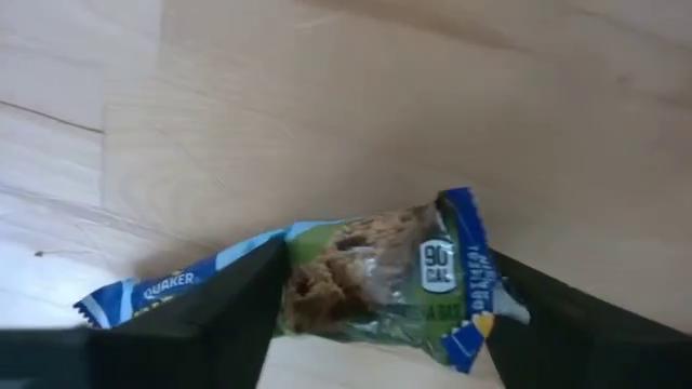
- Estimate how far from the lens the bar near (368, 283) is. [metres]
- Its depth is about 0.079 m.
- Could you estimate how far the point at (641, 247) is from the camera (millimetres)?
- The camera is 94 mm from the point at (641, 247).
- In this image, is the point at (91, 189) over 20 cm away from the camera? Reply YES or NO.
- NO
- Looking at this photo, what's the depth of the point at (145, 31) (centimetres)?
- 8.3 cm or so.
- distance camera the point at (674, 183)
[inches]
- About 3.5 in.
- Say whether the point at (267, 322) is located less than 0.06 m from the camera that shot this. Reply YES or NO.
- NO
